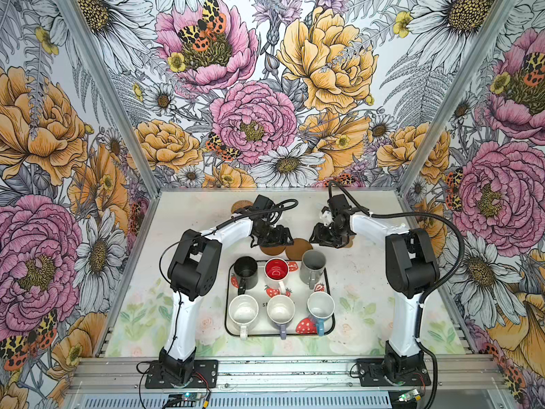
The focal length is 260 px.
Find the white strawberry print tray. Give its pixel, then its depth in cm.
(299, 291), 92.9 cm
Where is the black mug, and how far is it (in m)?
(245, 268), 0.933 m
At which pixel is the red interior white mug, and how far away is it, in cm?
(276, 270), 94.9 cm
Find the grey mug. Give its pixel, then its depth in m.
(311, 269), 0.841 m
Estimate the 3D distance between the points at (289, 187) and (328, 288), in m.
0.56
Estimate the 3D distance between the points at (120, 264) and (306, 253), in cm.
71.1
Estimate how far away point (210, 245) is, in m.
0.57
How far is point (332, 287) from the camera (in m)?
0.93
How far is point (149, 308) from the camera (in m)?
0.89
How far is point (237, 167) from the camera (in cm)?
119.2
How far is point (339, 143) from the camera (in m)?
1.10
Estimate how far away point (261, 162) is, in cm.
116.8
